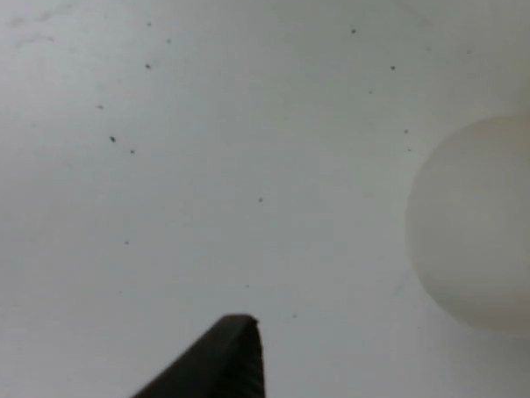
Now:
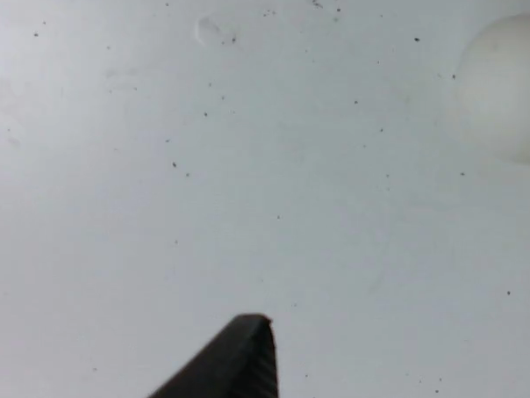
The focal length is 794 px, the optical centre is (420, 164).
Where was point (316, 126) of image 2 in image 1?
[302, 71]
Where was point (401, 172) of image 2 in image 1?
[427, 126]
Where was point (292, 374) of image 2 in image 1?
out of view
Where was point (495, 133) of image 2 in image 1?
out of view
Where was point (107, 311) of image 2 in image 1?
[51, 342]
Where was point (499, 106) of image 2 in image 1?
out of view
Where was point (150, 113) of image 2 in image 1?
[75, 72]
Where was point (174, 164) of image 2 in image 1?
[115, 140]
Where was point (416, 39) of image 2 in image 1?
out of view
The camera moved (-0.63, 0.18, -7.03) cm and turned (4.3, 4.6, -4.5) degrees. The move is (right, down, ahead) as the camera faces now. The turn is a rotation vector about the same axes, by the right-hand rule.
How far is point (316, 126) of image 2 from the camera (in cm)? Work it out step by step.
In image 1: (302, 71)
Lens distortion: small
Without the rotation = (302, 71) rotated by (-4.3, -4.6, 4.5) degrees = (242, 118)
Parallax in x = 242 - 316 = -74 px
Pixels from centre = 242 - 420 = -178 px
Depth = (focal length * move right - pixels from centre * move ahead) / parallax = (794 * (-0.63) - (-178) * (-7.03)) / (-74) = (-500.22 - 1251.34) / (-74) = -1751.56 / (-74) = 23.7 cm
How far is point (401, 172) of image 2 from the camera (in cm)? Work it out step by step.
In image 1: (427, 126)
Lens distortion: small
Without the rotation = (427, 126) rotated by (-4.3, -4.6, 4.5) degrees = (364, 184)
Parallax in x = 364 - 401 = -37 px
Pixels from centre = 364 - 420 = -56 px
Depth = (focal length * move right - pixels from centre * move ahead) / parallax = (794 * (-0.63) - (-56) * (-7.03)) / (-37) = (-500.22 - 393.68) / (-37) = -893.9 / (-37) = 24.2 cm
